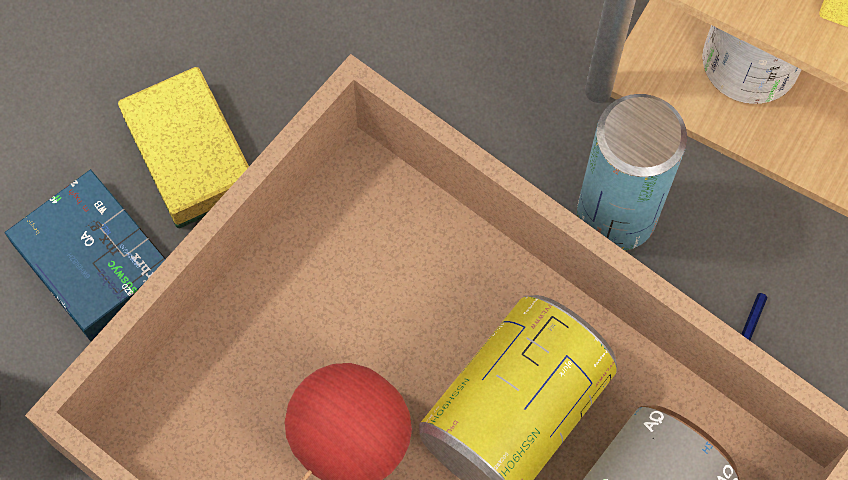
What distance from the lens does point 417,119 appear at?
1016 millimetres

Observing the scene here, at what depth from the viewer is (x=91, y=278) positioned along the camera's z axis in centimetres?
103.2

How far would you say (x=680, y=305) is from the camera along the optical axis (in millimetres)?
974

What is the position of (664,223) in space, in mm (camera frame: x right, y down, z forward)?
(158, -11, 1073)

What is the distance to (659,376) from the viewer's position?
40.69 inches

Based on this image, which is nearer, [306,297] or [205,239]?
[205,239]

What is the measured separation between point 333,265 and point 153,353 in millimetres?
128

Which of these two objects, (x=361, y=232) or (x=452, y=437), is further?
(x=361, y=232)

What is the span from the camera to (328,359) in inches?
40.81

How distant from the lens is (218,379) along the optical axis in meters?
1.03

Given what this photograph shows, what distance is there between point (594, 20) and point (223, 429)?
37.9 cm

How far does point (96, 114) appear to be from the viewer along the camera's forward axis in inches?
43.27

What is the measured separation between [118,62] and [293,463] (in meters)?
0.31

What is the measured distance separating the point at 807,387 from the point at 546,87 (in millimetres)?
281

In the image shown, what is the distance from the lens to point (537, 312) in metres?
0.98

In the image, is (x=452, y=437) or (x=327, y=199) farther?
(x=327, y=199)

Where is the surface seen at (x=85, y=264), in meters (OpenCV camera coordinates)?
(-0.215, 0.016, 1.035)
